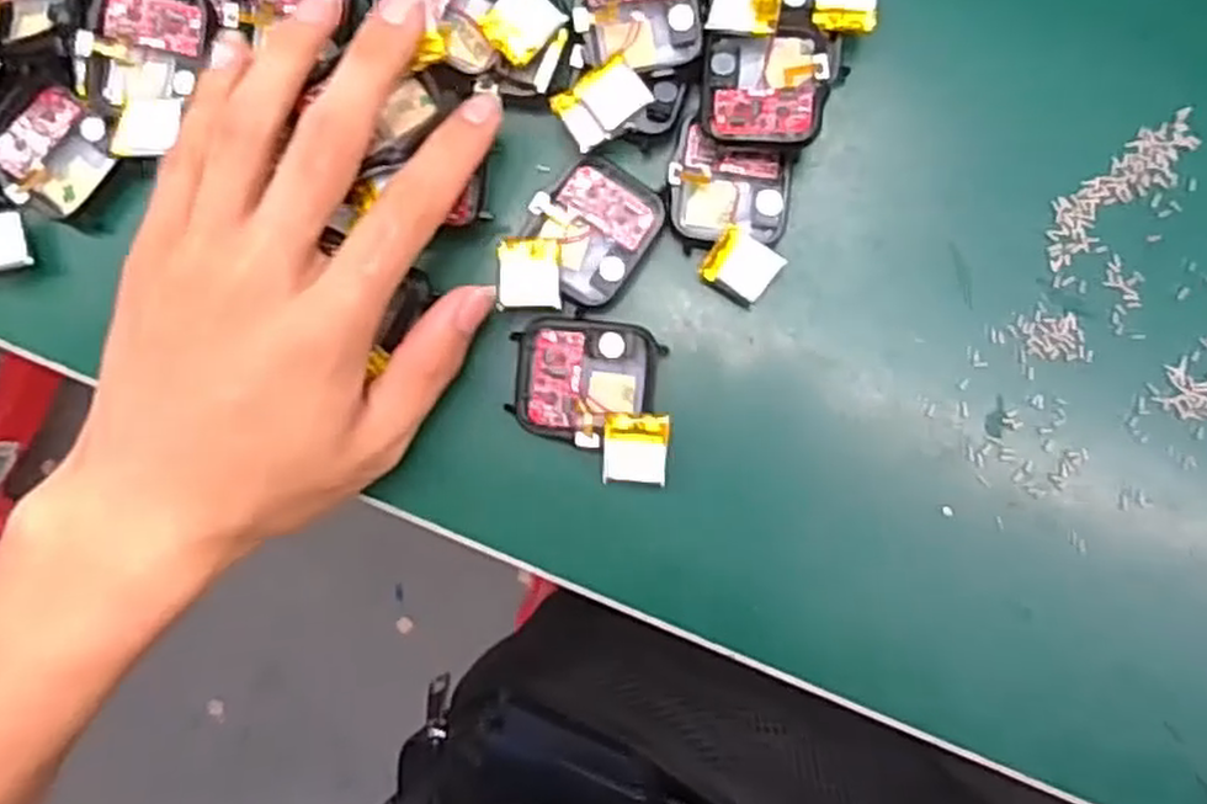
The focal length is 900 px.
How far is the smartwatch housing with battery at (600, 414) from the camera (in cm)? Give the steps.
Opposite edges: (605, 323), (605, 482)
True size ~ 5.0 cm
Size in pixels = 482 - 323 = 159 px
Distance from the camera = focal length * true size / size in pixels = 900 * 5.0 / 159 = 28.3 cm
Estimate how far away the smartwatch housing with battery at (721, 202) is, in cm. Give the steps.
Opposite edges: (690, 121), (753, 304)
True size ~ 6.2 cm
Size in pixels = sqrt((753 - 690)**2 + (304 - 121)**2) = 194 px
Distance from the camera = focal length * true size / size in pixels = 900 * 6.2 / 194 = 28.8 cm
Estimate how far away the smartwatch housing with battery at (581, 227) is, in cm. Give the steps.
Opposite edges: (500, 245), (654, 244)
True size ~ 4.9 cm
Size in pixels = sqrt((654 - 500)**2 + (245 - 244)**2) = 154 px
Distance from the camera = focal length * true size / size in pixels = 900 * 4.9 / 154 = 28.6 cm
